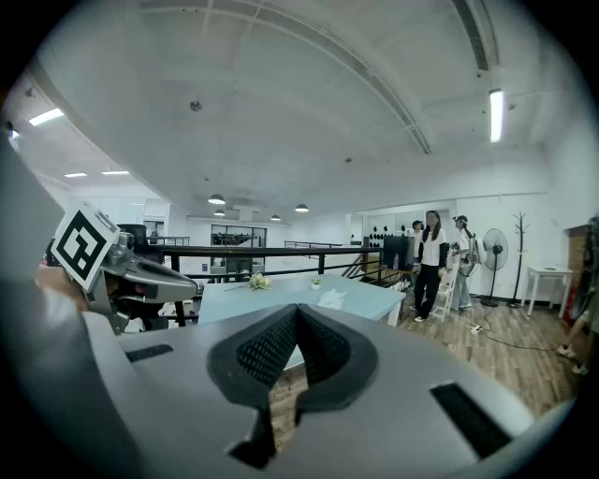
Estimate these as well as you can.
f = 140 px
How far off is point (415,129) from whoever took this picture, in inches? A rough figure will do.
Maybe 75 in.
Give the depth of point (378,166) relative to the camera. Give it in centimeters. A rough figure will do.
It's roughly 359 cm from the lens.
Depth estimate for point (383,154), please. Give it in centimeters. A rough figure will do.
Roughly 325 cm from the viewpoint.
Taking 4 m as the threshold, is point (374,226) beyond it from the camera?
yes
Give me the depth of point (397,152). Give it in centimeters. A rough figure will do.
It's roughly 303 cm from the lens.
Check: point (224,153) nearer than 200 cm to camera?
no
